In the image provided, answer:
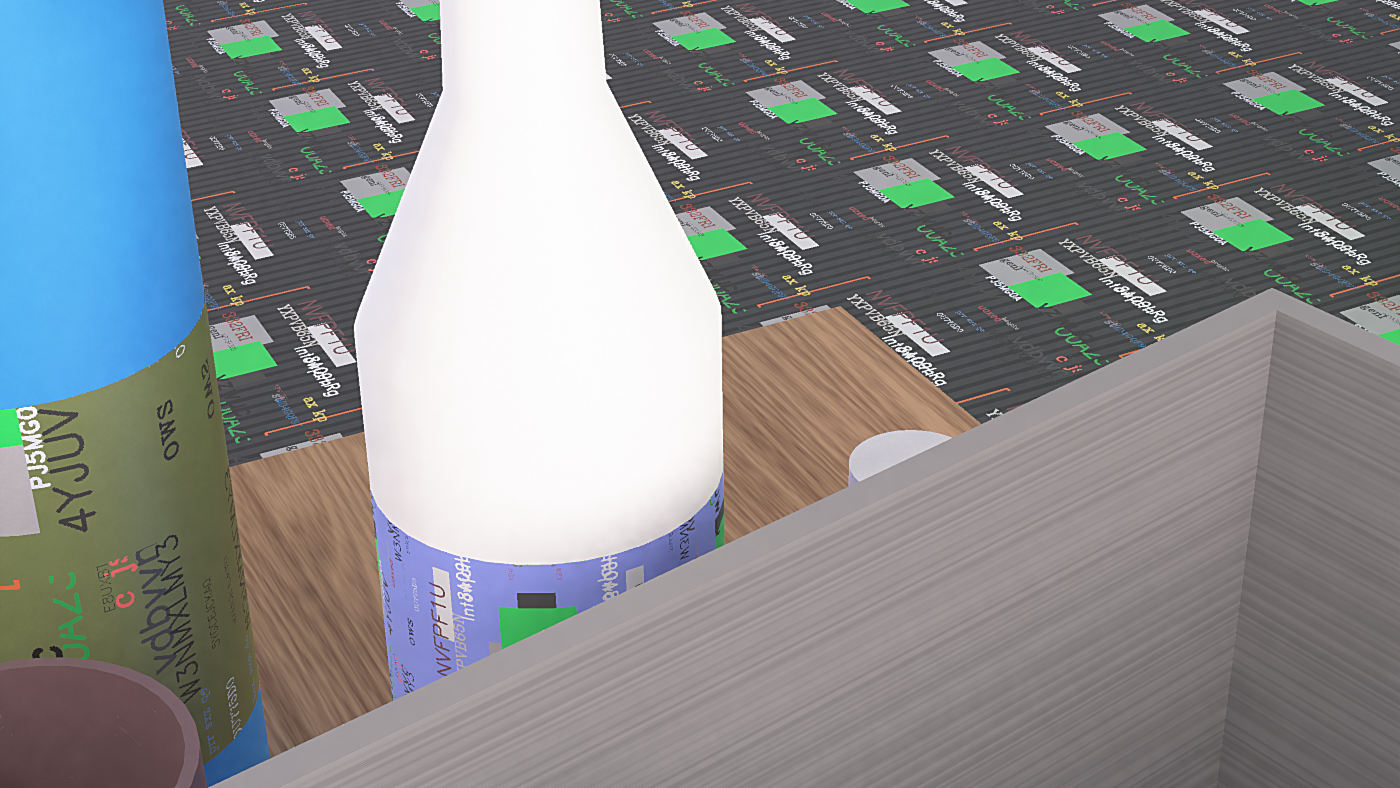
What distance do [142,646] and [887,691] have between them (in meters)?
0.190

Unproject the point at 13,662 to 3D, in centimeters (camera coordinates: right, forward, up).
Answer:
(-15.1, 50.8, -5.9)

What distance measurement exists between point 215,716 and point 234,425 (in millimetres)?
1458

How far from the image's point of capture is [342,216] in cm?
236.3

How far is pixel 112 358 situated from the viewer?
20.40 inches

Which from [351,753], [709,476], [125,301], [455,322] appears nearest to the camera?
[351,753]

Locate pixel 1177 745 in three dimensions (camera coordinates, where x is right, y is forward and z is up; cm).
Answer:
(11.5, 55.9, -8.5)

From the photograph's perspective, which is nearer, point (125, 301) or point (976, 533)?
point (976, 533)

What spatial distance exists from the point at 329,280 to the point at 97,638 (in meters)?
1.717

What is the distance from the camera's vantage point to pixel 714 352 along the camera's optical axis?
18.57 inches

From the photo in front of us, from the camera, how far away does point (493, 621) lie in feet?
1.555

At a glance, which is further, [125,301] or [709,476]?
[125,301]

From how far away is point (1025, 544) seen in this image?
0.485m

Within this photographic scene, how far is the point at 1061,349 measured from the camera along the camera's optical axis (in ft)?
6.902

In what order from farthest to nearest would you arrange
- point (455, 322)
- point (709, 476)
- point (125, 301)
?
point (125, 301) > point (709, 476) > point (455, 322)

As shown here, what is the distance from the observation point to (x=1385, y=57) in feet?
8.785

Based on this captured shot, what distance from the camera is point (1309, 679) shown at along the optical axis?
54.1cm

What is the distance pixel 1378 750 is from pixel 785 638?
0.167m

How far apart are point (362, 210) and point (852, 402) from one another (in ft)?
5.334

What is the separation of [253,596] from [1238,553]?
317mm

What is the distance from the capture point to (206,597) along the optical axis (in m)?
0.568

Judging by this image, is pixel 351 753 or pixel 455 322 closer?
pixel 351 753

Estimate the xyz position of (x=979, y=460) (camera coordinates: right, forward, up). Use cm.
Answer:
(5.6, 46.3, -1.3)
